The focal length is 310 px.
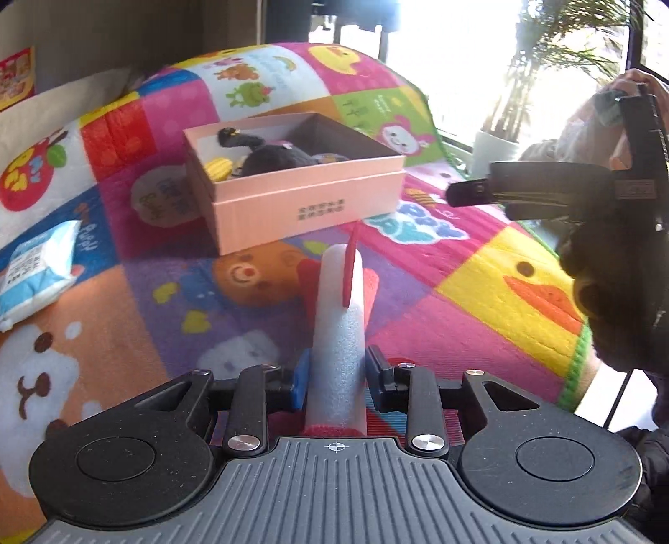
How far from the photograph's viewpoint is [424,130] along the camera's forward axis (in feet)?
1.840

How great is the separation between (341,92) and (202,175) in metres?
0.361

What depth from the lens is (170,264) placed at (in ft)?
0.797

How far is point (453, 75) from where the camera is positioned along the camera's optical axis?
6.262 ft

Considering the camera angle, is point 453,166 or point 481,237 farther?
point 453,166

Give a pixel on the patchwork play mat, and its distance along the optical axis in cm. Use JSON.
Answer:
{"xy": [502, 293], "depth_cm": 24.9}

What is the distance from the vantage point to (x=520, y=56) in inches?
44.85

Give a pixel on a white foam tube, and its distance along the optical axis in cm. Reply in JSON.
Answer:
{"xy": [338, 335], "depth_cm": 14.3}

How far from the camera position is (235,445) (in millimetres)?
61

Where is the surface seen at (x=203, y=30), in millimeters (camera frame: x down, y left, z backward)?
(-789, 423, -705)

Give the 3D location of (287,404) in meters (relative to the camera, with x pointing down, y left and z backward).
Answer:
(0.043, 0.016, -0.098)

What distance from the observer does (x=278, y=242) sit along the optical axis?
0.278 meters

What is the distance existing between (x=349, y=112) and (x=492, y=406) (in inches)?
20.97

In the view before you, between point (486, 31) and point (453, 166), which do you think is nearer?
point (453, 166)

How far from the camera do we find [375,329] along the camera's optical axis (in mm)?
211

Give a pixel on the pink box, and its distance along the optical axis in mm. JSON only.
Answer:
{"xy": [301, 197], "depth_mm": 264}

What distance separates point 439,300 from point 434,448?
18.9 cm

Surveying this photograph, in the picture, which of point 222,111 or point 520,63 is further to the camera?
point 520,63

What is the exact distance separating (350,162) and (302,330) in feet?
0.517

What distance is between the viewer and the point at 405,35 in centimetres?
197.4
